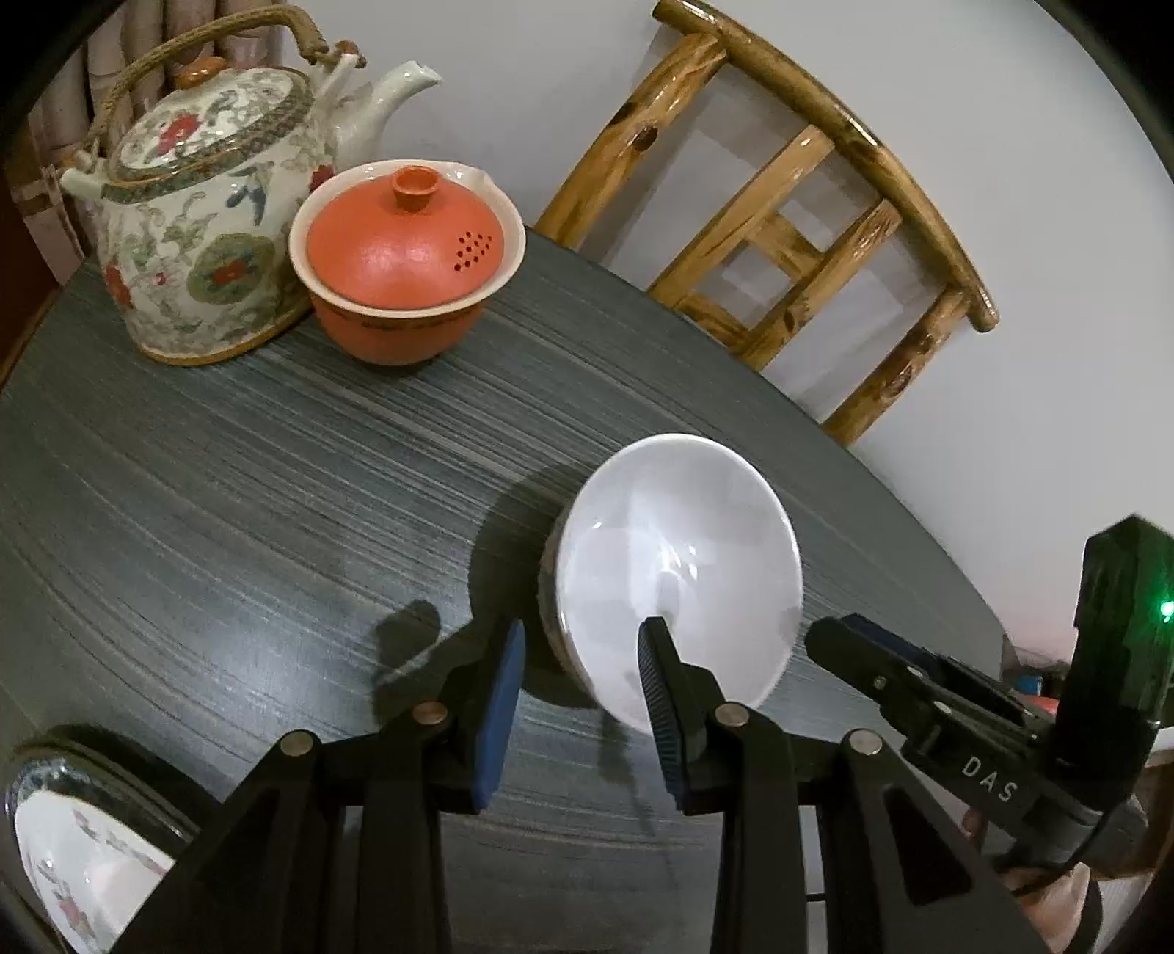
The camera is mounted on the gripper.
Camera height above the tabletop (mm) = 191
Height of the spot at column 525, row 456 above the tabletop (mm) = 0
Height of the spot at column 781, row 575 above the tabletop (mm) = 57
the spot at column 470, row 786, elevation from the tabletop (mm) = 117
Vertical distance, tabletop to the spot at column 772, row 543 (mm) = 56
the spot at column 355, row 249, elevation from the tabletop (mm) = 71
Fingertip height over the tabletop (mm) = 68
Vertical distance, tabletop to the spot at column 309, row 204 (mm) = 70
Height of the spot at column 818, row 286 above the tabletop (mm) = 31
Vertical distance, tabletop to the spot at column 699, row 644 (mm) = 20
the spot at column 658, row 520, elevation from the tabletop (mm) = 22
